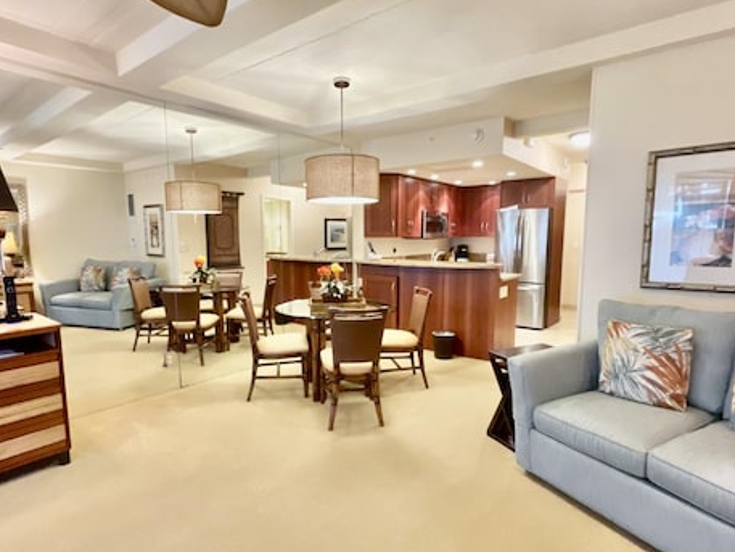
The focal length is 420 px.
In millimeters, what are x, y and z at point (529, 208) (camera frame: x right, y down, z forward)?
(2388, -984, 6338)

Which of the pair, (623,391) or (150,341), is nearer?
(623,391)

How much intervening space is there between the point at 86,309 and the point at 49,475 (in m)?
1.42

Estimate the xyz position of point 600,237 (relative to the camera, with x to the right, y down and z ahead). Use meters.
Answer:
(1.67, -0.27, 3.09)

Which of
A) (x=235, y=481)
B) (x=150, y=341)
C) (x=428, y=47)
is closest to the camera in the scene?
(x=235, y=481)

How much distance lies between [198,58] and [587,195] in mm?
2873

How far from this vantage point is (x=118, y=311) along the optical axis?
3.70 m

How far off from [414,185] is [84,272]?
4281 millimetres

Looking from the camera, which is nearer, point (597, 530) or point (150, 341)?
point (597, 530)

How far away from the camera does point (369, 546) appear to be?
188 cm

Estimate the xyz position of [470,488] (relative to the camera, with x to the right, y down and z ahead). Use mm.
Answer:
(568, 1180, 2320)

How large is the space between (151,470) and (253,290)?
86.1 inches

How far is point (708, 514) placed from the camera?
1672 mm

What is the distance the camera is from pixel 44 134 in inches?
128

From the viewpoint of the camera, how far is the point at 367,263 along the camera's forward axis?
5.42m

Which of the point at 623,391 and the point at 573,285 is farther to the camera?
the point at 573,285

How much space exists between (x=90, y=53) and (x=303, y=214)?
9.80ft

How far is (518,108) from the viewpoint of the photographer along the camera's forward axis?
4.02 metres

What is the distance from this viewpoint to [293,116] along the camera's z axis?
4.68 meters

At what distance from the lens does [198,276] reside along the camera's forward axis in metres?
3.91

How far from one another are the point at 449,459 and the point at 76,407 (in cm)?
286

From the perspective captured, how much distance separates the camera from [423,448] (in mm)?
2747

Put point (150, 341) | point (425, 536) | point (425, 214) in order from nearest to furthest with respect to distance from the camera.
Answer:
point (425, 536) → point (150, 341) → point (425, 214)
